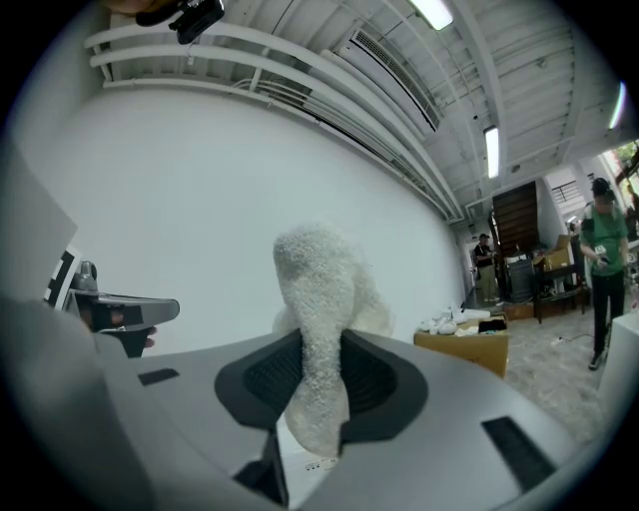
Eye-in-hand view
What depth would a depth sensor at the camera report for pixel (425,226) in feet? 6.6 feet
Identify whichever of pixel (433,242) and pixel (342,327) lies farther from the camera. pixel (433,242)
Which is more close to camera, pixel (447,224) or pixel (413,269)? pixel (413,269)
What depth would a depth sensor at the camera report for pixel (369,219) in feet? 3.9 feet
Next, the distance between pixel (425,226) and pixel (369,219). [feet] 4.7 feet
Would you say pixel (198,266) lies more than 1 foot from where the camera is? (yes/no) yes
